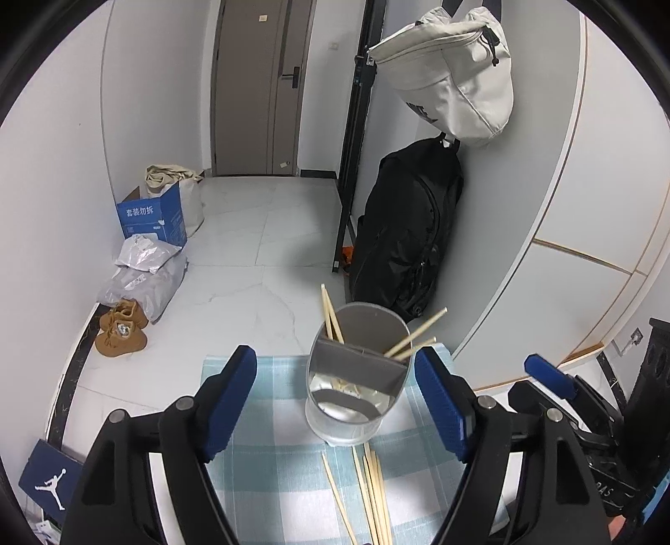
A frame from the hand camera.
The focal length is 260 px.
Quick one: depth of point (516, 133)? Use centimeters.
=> 28.3 cm
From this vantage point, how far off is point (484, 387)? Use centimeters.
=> 72.3 cm
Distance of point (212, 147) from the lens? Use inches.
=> 77.8 in
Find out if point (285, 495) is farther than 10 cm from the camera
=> yes
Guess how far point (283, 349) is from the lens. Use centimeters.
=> 91.2 cm
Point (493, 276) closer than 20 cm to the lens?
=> no
